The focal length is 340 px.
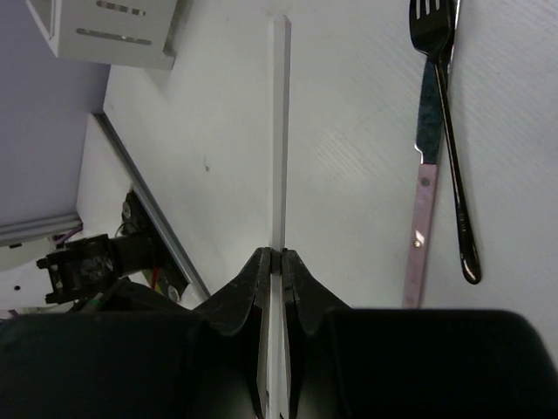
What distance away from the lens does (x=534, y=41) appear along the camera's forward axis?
188 mm

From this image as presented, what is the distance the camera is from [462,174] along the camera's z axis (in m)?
0.226

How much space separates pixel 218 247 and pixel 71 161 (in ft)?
1.491

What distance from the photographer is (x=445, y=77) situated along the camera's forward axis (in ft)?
0.712

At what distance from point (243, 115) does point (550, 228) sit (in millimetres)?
274

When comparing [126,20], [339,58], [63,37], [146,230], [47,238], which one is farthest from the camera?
[47,238]

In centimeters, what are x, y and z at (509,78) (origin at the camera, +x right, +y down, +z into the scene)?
(13.7, -7.6, 19.8)

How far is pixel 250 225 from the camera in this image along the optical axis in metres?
0.384

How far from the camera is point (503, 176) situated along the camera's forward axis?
8.26 inches

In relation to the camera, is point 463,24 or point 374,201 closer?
point 463,24

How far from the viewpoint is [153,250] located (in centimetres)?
52.7

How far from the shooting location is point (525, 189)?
20.3cm

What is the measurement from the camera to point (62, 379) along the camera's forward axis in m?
0.030

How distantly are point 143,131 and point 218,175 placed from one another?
187mm

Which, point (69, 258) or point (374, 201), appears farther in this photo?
point (69, 258)

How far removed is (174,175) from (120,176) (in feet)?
0.568

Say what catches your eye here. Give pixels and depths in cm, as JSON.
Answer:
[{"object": "pale stick", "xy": [279, 131], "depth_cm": 12.8}]

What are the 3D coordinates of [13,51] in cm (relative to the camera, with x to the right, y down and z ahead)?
(-37.8, -22.6, 48.9)
